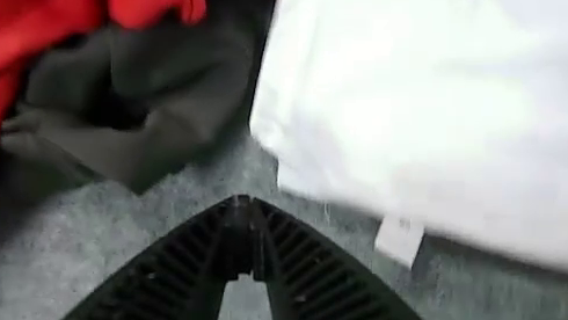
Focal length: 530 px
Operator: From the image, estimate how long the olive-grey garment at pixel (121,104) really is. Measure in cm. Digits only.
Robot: 10.4
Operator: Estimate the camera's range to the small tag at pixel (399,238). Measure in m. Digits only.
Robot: 0.196
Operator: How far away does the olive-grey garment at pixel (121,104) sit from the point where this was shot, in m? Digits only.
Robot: 0.209
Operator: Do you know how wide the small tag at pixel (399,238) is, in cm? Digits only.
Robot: 1.6
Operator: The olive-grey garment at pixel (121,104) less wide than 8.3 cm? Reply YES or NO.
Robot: YES.
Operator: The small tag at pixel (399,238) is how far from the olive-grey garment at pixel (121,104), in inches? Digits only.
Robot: 4.7
